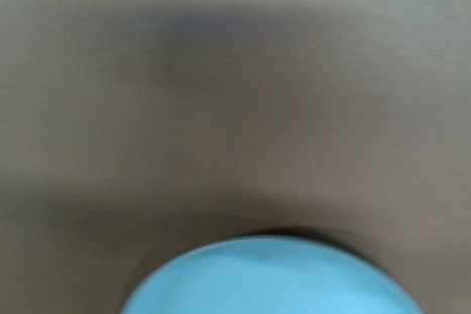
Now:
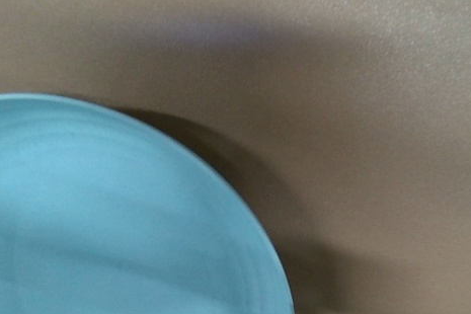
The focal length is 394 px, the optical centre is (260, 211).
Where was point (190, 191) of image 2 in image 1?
[345, 278]
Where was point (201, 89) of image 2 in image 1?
[352, 212]
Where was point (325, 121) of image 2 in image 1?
[442, 223]
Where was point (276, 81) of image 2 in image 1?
[407, 202]
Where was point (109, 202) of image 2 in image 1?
[283, 290]
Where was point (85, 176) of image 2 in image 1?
[265, 275]
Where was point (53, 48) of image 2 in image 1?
[244, 195]
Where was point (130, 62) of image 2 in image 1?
[301, 199]
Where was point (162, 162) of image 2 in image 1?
[325, 262]
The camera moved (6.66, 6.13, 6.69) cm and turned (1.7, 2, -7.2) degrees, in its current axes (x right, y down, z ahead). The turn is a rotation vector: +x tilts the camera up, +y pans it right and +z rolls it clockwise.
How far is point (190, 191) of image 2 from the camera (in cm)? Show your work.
In image 1: (345, 278)
Lens distortion: small
With the camera's turn undone = (345, 278) rotated by (-1.7, -2, 7.2) degrees = (321, 299)
Shift in x = 321 - 190 = 131 px
Pixels from centre = 321 - 260 = 61 px
Depth = (focal length * move right - pixels from centre * move ahead) / shift = (394 * 6.66 - 61 * 6.69) / 131 = (2624.04 - 408.09) / 131 = 2215.95 / 131 = 16.9 cm
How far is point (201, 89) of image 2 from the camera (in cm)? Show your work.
In image 1: (352, 212)
Lens distortion: small
With the camera's turn undone = (352, 212) rotated by (-1.7, -2, 7.2) degrees = (336, 234)
Shift in y = 234 - 89 = 145 px
Pixels from centre = 234 - 211 = 23 px
Depth = (focal length * move down - pixels from centre * move ahead) / shift = (394 * 6.13 - 23 * 6.69) / 145 = (2415.22 - 153.87) / 145 = 2261.35 / 145 = 15.6 cm
